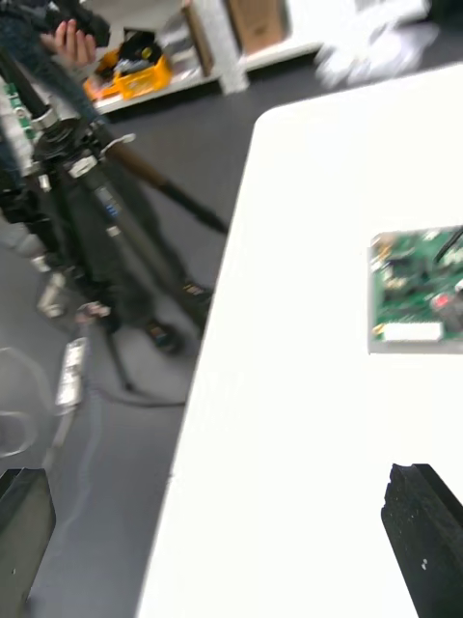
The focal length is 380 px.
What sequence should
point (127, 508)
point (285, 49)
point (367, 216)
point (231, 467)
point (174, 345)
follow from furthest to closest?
point (285, 49) → point (174, 345) → point (127, 508) → point (367, 216) → point (231, 467)

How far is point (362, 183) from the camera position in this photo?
72.9 centimetres

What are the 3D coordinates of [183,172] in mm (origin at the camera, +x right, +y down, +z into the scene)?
(-267, -810, 2263)

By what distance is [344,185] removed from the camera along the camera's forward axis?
743mm

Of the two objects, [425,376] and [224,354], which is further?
[224,354]

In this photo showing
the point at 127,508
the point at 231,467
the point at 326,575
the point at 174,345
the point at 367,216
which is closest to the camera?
the point at 326,575

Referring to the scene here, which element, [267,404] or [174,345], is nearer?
[267,404]

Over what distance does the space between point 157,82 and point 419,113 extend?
7.833 feet

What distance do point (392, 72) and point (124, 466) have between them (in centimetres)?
235.0

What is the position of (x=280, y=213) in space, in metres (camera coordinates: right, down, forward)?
(0.104, -0.189, 0.762)

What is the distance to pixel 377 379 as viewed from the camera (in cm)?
51.8

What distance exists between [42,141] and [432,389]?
78.3 centimetres

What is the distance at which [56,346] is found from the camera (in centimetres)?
208.6

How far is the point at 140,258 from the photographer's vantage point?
822 millimetres

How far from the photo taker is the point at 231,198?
6.443ft

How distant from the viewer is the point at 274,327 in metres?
0.621

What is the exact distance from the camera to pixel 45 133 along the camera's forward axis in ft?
2.327

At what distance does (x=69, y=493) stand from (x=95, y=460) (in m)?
0.159

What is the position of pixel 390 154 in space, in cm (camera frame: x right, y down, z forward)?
(32.2, -30.6, 74.7)

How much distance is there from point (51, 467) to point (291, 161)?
160.6cm

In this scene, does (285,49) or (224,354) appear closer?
(224,354)

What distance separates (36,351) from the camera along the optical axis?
2118mm

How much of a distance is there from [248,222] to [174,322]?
117.2 cm
